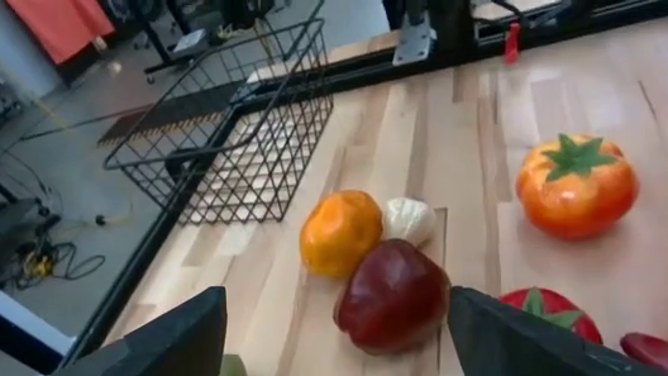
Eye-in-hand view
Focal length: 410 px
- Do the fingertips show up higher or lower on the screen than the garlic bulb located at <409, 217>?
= Lower.
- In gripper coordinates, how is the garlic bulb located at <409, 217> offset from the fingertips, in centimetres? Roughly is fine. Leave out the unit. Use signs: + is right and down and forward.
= [8, 5, 24]
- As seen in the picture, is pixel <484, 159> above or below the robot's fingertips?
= Above.
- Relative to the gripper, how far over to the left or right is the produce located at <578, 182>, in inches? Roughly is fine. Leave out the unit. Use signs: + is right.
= 7
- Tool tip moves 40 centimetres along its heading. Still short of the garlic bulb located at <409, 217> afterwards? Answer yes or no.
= No.
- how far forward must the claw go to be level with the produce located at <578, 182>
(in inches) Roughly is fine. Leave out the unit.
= 7
